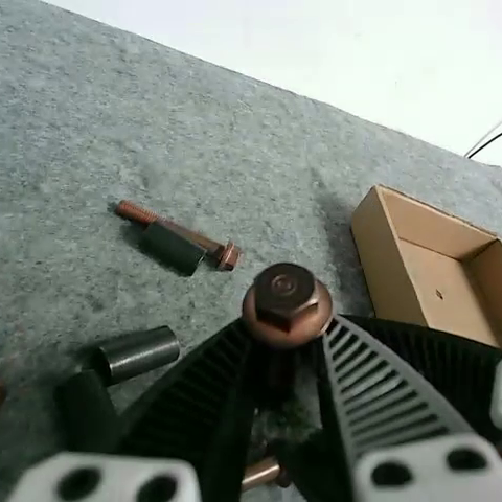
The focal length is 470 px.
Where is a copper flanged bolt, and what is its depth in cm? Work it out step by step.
Position in the image: (286, 303)
Edge pixels: (253, 285), (322, 331)
Span in pixels = √((322 − 253)² + (331 − 285)²) = 83 px
Physical span ≈ 2.0 cm
Distance from the camera = focal length × physical span / span in pixels = 470 × 2.0 / 83 = 11.3 cm
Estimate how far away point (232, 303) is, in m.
0.26
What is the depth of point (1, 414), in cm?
17.2
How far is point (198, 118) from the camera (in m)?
0.37
